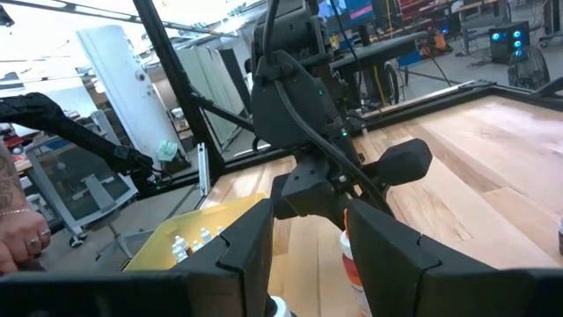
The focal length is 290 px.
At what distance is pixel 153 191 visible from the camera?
82.1 centimetres

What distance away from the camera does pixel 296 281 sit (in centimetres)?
33.9

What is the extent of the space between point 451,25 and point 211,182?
4554mm

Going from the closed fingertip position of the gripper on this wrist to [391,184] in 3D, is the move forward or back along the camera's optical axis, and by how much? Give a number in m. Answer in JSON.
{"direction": "forward", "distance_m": 0.168}

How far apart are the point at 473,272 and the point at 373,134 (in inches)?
27.09

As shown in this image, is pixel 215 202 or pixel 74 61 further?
pixel 74 61

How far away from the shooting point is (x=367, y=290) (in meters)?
0.086

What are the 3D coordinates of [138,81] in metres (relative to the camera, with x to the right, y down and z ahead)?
(-1.703, -0.929, 3.359)

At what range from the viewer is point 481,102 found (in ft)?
2.170

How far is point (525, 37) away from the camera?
320.0 cm

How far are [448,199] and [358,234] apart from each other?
35.5 centimetres

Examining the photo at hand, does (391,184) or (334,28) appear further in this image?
(334,28)

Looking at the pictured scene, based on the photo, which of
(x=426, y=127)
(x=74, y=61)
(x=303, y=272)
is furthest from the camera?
(x=74, y=61)

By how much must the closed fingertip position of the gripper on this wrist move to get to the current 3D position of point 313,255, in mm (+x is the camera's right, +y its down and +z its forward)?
(30, 106, 261)

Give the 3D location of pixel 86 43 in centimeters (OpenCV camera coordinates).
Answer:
(-209.8, -124.7, 302.6)

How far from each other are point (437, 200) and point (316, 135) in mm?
254

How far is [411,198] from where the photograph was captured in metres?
0.412

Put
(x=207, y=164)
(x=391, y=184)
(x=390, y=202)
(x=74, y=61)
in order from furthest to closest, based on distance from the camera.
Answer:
(x=74, y=61) > (x=207, y=164) > (x=390, y=202) > (x=391, y=184)

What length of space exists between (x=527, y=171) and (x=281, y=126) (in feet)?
1.190

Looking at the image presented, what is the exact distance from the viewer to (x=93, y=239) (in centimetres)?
212.5

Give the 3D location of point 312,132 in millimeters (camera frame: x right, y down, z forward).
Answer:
(25, -22, 230)

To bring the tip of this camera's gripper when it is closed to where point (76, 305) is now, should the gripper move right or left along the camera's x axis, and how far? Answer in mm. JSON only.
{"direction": "left", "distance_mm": 37}

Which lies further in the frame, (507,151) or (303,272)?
(507,151)

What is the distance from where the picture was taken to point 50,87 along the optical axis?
11.997ft

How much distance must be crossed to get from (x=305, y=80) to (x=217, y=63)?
4.121m

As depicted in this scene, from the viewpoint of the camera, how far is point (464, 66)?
3447 mm

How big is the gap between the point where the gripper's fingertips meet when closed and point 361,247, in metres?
0.026
